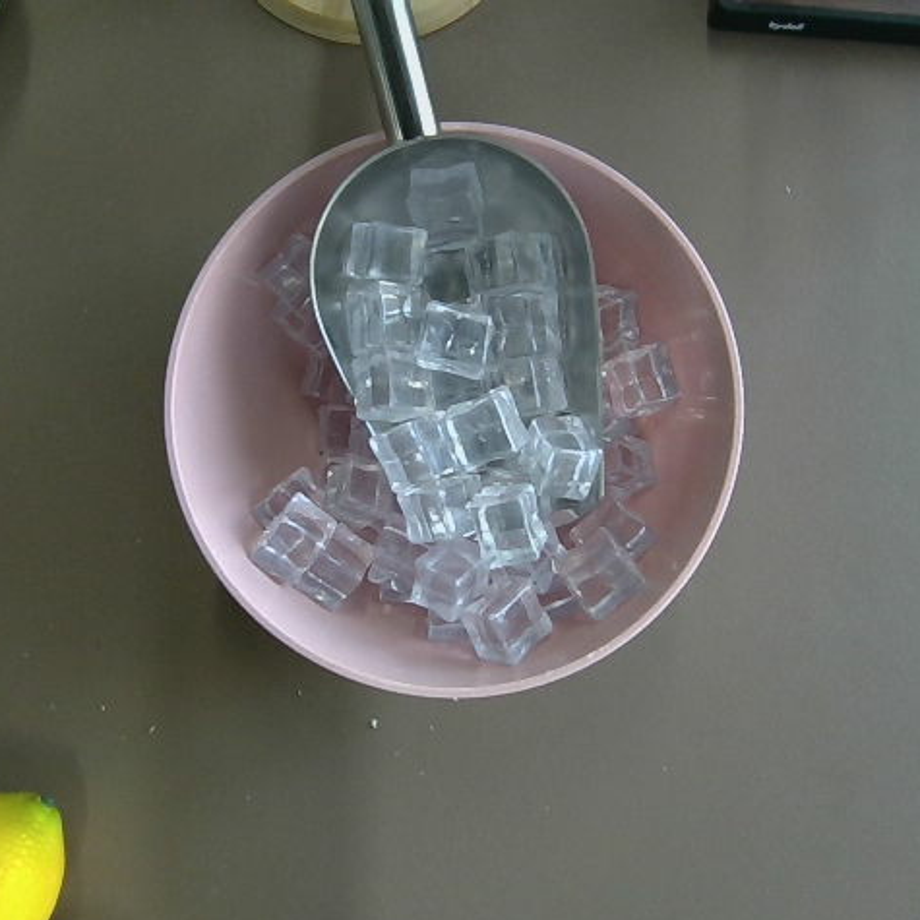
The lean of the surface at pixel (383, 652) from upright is 13°.
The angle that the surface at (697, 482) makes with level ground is 79°.
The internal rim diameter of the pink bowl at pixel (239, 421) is 19.0cm.
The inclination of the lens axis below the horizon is 86°.
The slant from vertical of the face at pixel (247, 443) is 23°.
